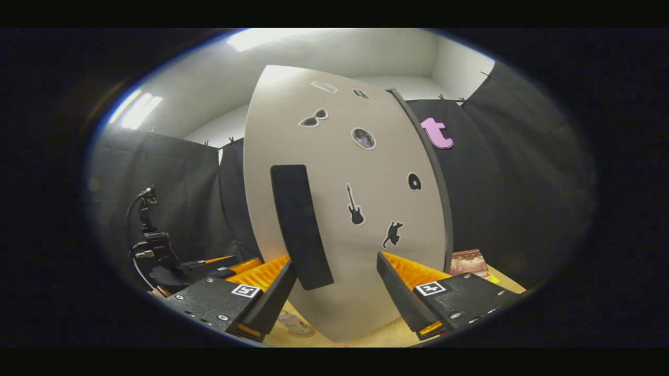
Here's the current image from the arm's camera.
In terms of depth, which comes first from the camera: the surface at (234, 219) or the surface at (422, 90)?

the surface at (234, 219)

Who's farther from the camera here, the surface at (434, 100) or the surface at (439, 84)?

the surface at (439, 84)

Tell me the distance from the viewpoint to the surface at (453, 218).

80.3 cm

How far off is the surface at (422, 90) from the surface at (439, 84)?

40.5 cm

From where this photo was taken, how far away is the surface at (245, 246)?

98.8 cm

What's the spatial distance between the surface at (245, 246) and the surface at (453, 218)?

138.2 cm

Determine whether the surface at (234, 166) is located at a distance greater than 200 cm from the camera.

nope

